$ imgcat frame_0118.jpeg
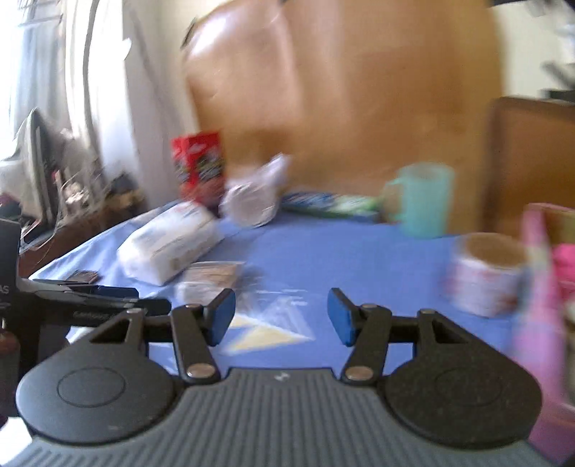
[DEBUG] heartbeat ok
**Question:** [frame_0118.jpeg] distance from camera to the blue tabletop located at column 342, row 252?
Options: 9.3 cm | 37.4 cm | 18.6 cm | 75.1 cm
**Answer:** 37.4 cm

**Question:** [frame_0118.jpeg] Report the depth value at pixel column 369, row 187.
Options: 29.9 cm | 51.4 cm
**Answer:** 51.4 cm

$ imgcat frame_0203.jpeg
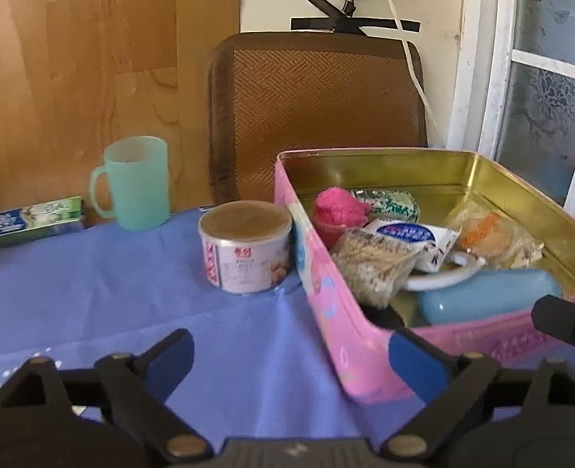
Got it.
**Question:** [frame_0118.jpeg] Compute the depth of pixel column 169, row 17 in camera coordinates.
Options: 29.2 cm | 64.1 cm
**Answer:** 64.1 cm

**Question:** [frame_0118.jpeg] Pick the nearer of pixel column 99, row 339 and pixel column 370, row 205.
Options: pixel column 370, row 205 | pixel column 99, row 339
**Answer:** pixel column 99, row 339

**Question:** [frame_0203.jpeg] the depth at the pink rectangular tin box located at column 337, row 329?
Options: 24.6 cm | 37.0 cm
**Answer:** 24.6 cm

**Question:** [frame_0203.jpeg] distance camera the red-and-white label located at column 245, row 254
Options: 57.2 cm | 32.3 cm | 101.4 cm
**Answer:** 32.3 cm

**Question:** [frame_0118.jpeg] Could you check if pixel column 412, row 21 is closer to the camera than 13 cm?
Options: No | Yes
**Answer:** No

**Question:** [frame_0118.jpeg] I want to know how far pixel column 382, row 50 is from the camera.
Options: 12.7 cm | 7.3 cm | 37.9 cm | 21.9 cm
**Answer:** 37.9 cm

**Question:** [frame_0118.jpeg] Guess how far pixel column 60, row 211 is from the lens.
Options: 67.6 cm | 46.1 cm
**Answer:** 67.6 cm

